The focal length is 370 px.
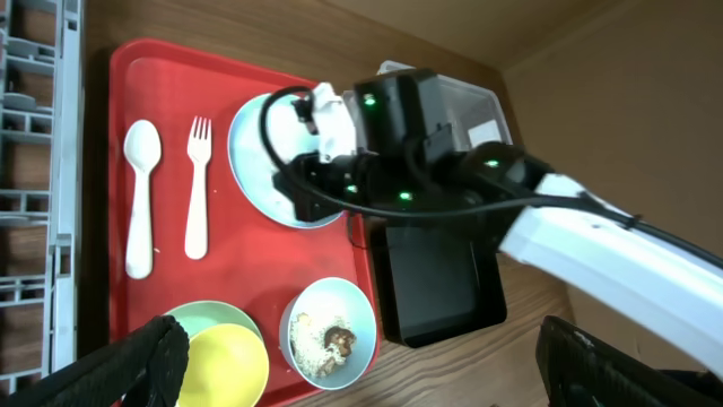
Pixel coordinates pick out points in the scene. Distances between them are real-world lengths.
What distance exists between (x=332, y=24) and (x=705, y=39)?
0.68 metres

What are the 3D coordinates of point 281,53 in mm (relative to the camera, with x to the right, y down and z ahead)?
(-118, -220, 535)

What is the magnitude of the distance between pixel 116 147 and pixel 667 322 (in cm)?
46.7

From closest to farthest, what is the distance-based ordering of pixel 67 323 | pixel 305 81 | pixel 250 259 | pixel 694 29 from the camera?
pixel 67 323 < pixel 250 259 < pixel 305 81 < pixel 694 29

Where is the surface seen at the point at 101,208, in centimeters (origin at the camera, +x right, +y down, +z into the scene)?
(-24.7, 0.4, 34.3)

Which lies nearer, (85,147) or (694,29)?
(85,147)

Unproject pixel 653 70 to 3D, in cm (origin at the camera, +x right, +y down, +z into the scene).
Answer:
(58.4, -26.8, 72.6)

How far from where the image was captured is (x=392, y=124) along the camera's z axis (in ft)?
0.95

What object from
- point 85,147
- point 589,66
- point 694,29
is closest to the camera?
point 85,147

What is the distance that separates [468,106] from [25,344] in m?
0.72

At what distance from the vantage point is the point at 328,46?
0.60 m

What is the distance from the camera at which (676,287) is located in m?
0.22

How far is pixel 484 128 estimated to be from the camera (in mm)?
721

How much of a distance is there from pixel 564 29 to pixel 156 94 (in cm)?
86.7

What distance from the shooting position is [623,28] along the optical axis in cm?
76.3

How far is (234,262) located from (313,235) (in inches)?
4.36

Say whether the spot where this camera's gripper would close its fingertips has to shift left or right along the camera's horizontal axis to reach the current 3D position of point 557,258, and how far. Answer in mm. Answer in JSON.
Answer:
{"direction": "right", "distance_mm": 135}

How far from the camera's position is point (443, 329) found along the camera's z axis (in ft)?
1.93

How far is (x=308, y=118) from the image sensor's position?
372 millimetres

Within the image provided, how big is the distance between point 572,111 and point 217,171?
80.8 centimetres

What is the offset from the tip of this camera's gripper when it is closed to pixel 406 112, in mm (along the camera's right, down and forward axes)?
(35, -105, 189)

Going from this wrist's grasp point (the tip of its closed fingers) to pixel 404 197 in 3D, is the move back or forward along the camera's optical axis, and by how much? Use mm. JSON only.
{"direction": "forward", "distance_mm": 207}

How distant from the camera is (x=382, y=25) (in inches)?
28.07

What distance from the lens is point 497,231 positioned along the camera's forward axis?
0.27 metres

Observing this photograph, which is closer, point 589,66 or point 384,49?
point 384,49

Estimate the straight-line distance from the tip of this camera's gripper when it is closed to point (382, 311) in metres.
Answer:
0.44
